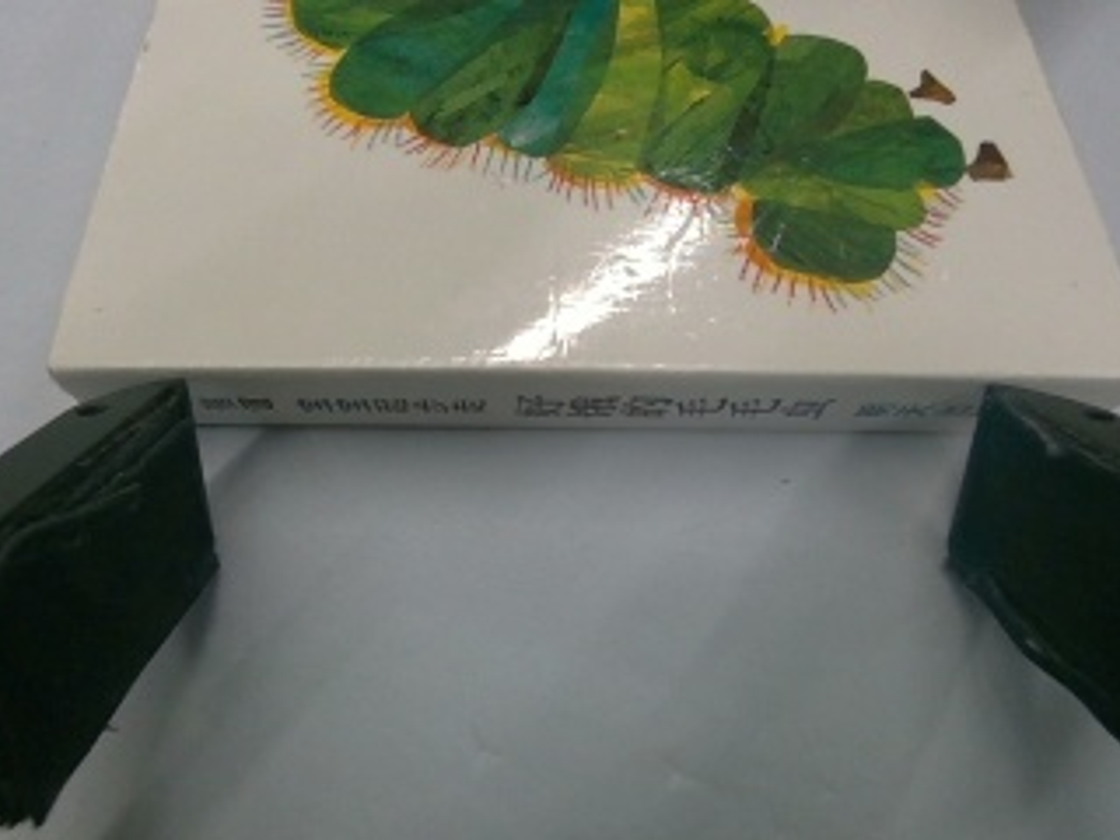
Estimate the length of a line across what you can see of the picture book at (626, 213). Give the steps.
Actual span: about 12.3 cm
Opposite edges: (96, 213), (1093, 213)
Span in pixels = 1093 - 96 = 997 px
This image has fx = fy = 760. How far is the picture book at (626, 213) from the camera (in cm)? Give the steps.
Distance from the camera = focal length * actual span / span in pixels = 760 * 12.3 / 997 = 9.4 cm
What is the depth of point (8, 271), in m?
0.110
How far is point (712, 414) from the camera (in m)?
0.096
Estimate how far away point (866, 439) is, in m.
0.102
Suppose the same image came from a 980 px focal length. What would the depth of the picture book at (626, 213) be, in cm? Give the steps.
Distance from the camera = focal length * actual span / span in pixels = 980 * 12.3 / 997 = 12.1 cm
